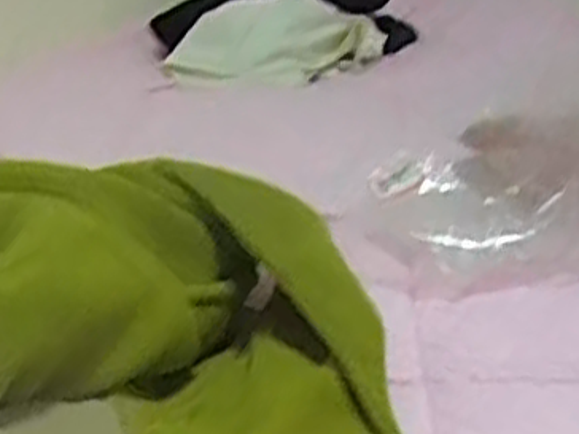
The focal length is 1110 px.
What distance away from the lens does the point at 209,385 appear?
2.513 ft

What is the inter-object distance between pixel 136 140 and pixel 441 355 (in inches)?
32.19

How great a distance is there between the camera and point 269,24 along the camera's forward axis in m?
1.493

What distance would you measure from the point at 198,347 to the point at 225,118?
2.478ft

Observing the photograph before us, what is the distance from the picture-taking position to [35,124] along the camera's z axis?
1588 mm

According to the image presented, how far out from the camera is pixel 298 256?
768 millimetres

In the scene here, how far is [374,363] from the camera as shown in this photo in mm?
749

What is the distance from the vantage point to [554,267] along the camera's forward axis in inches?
35.63

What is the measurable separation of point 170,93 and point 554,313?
2.410ft

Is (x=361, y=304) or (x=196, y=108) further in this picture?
(x=196, y=108)

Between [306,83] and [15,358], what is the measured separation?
85.5cm

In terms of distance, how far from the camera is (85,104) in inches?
61.75

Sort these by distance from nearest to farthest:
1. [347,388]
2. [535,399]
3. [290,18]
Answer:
[347,388], [535,399], [290,18]

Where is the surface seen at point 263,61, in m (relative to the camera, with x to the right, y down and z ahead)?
(-0.035, -0.208, 1.474)

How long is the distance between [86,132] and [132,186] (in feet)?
2.624

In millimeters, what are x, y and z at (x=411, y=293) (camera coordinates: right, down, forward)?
(102, 64, 936)

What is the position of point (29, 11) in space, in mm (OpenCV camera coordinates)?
(-367, -290, 1545)

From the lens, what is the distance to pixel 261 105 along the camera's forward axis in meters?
1.508

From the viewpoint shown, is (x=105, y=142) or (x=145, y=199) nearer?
(x=145, y=199)

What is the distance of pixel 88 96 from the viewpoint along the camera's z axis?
1.562m

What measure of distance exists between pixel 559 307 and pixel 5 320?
0.438 m

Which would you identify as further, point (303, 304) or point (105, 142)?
point (105, 142)

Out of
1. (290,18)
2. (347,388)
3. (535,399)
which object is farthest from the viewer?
(290,18)
